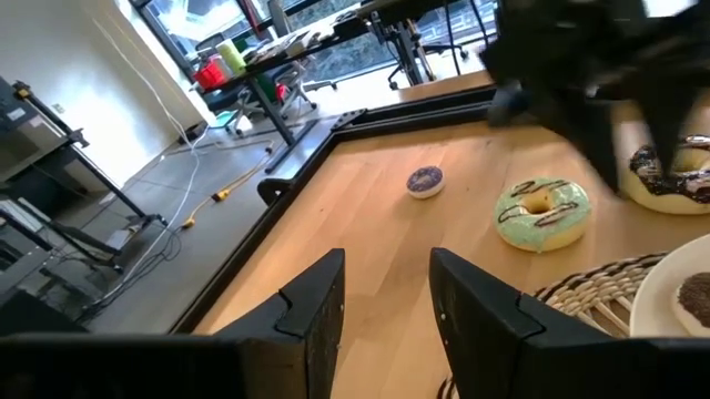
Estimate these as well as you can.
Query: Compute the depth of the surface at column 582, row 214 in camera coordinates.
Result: The depth of the surface at column 582, row 214 is 30.6 cm.
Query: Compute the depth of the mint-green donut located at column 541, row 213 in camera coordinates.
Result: The depth of the mint-green donut located at column 541, row 213 is 33.6 cm.
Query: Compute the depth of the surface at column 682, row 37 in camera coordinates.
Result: The depth of the surface at column 682, row 37 is 18.8 cm.
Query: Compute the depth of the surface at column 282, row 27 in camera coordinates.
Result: The depth of the surface at column 282, row 27 is 410.5 cm.
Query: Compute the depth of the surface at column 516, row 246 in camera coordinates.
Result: The depth of the surface at column 516, row 246 is 33.5 cm.
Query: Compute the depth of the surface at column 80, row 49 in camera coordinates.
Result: The depth of the surface at column 80, row 49 is 400.1 cm.
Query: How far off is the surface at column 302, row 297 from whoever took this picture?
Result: Seen from the camera, the surface at column 302, row 297 lies at a depth of 7.2 cm.
